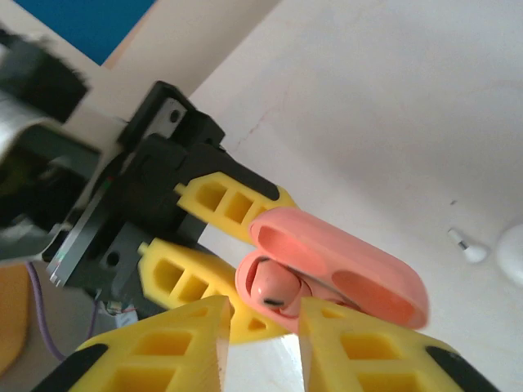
Question: Relative to the camera, what is the 3D location of the earbud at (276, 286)? Give three values in centimetres along the axes x right, y down, z forward.
Answer: (0.6, 3.0, 10.6)

